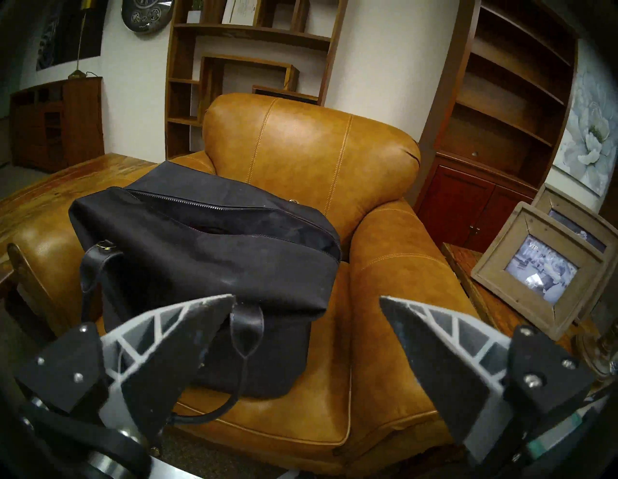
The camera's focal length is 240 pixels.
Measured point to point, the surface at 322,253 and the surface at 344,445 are 34.2 centimeters apart.
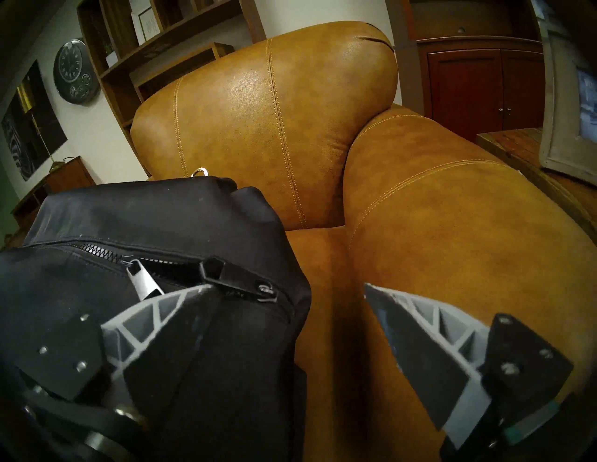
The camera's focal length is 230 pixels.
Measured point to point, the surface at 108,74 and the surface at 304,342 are 194.2 centimeters apart.
